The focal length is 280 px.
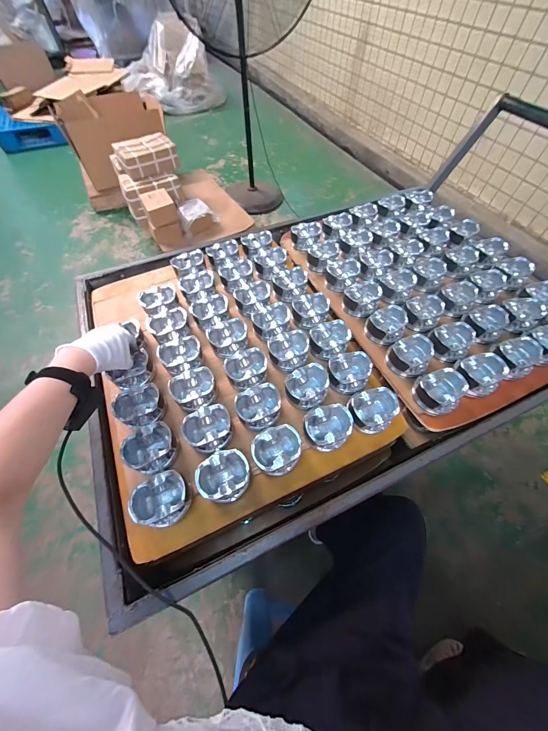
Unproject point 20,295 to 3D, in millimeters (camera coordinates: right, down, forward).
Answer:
(-1483, -407, 1621)

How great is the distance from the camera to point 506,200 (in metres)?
1.79

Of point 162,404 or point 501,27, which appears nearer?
point 162,404

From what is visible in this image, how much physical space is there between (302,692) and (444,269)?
825 millimetres

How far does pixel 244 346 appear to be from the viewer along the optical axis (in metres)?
0.59

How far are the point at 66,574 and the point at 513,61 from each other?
3.13 m

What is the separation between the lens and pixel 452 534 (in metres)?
0.97

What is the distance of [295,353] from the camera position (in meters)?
0.55

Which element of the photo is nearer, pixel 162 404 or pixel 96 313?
pixel 162 404

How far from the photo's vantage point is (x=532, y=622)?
0.79 metres

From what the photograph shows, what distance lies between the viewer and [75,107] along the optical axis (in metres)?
1.76

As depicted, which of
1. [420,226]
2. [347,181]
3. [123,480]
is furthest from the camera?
[347,181]

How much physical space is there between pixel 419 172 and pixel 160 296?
2.50m

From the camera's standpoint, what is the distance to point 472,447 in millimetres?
1123

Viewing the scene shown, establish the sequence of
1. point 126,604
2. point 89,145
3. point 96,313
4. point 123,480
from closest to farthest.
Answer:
point 126,604
point 123,480
point 96,313
point 89,145

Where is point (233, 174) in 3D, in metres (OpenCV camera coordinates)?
(-0.338, -1.594, 2.311)

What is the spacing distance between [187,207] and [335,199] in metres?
1.11

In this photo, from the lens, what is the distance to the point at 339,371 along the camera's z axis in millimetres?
559

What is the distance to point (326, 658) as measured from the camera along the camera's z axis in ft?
1.32

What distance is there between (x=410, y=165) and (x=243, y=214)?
4.986 ft

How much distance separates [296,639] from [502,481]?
3.536 ft

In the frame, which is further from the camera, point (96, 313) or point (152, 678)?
point (152, 678)

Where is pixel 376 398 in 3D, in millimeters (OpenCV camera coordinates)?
(194, 62, 525)
